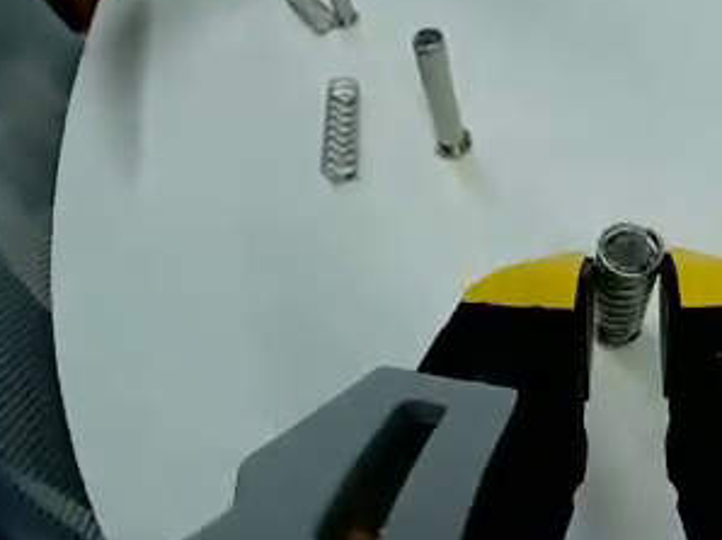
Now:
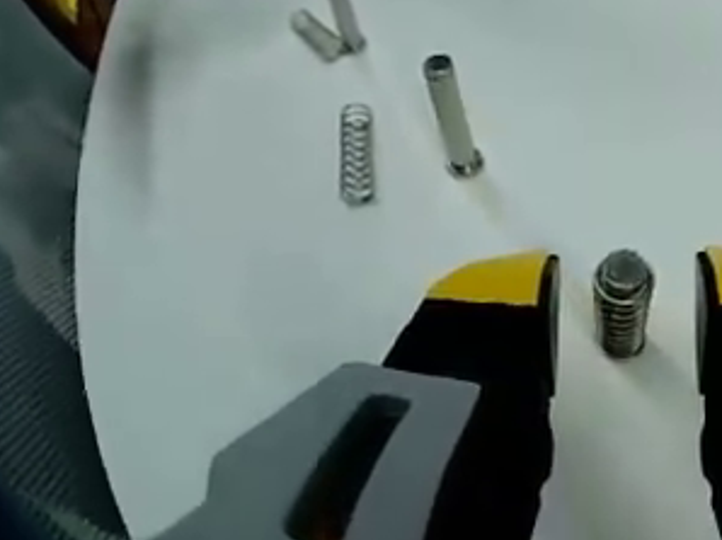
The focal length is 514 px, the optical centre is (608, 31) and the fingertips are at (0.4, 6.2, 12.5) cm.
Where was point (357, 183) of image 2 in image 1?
[341, 159]
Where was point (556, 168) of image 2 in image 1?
[547, 150]
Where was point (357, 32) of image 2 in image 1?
[349, 5]
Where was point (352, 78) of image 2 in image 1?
[342, 51]
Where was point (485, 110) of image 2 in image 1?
[476, 88]
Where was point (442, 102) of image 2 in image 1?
[431, 79]
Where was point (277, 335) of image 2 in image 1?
[256, 310]
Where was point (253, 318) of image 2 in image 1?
[230, 294]
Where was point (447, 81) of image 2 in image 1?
[437, 56]
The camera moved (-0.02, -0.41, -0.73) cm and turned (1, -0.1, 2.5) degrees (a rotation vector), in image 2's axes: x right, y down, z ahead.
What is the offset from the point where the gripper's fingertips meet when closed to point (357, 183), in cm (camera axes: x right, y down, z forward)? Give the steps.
In image 1: (341, 159)
Lens distortion: large, but it has little effect on this depth
Corrected for the turn = (341, 159) rotated by (-1, 0.1, -2.5) degrees = (347, 180)
Shift in x = 347 - 357 = -10 px
Pixels from centre = 347 - 608 = -261 px
Depth = (focal length * move right - pixels from centre * move ahead) / shift = (514 * (-0.02) - (-261) * (-0.73)) / (-10) = (-10.28 - 190.53) / (-10) = -200.81 / (-10) = 20.1 cm
Right of the camera ~ -11.1 cm
Down from the camera ~ 6.7 cm
Offset = (right, down, depth) - fingertips = (-11.1, 6.7, 20.1) - (0.4, 6.2, 12.5) = (-11.5, 0.5, 7.6) cm
Is that point where the fingertips would close? no
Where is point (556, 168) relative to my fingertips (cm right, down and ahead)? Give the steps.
In image 1: (547, 150)
Lens distortion: small
Corrected for the turn = (547, 150) rotated by (-1, 0.1, -2.5) degrees = (553, 162)
Shift in y = 162 - 168 = -6 px, too small to triangulate
Estimated depth ~ 21.7 cm
Right of the camera ~ -2.3 cm
Down from the camera ~ 5.9 cm
Offset = (right, down, depth) - fingertips = (-2.3, 5.9, 21.7) - (0.4, 6.2, 12.5) = (-2.7, -0.3, 9.2) cm
Is that point where the fingertips would close? no
